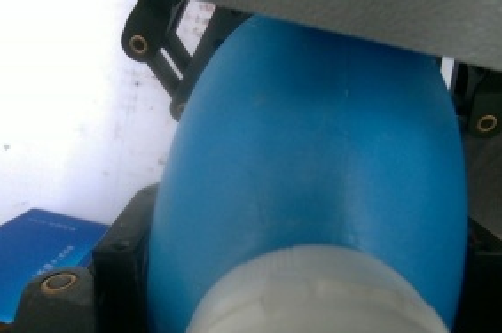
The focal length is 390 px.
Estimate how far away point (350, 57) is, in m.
0.07
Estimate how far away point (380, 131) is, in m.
0.07
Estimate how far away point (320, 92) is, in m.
0.07
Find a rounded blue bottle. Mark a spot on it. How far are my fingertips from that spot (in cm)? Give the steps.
Where the fingertips would meet: pixel (278, 208), depth ≈ 11.4 cm
Rounded blue bottle: pixel (316, 160), depth ≈ 6.4 cm
Forward = object depth − fingertip depth = 6.4 − 11.4 = -5.0 cm
Right of the fingertips ≈ 0.2 cm
Down from the fingertips ≈ -1.1 cm
Total distance = √(forward² + right² + down²) = √((-5.0)² + 0.2² + (-1.1)²) = 5.1 cm
